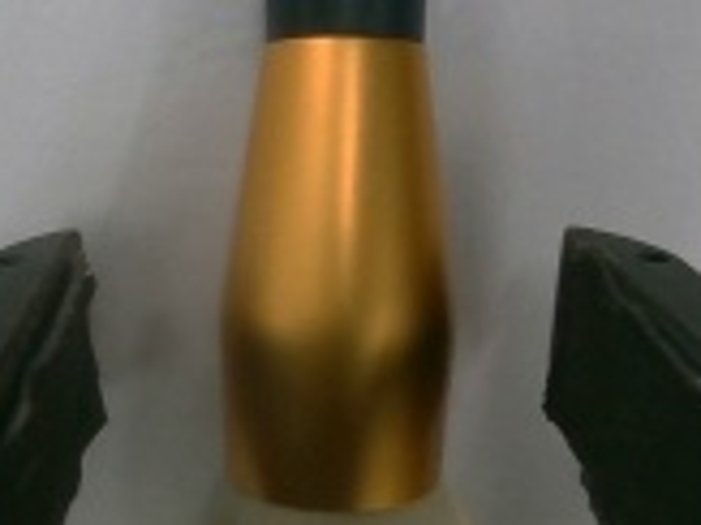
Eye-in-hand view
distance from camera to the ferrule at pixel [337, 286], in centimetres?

approx. 8.4 cm

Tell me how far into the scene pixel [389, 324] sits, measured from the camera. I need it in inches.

approx. 3.4 in

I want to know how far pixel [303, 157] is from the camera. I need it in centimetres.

approx. 8.3 cm

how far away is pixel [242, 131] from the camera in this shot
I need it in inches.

approx. 4.3 in

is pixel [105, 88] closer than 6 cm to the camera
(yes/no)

no

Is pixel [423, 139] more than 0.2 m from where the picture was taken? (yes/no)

no

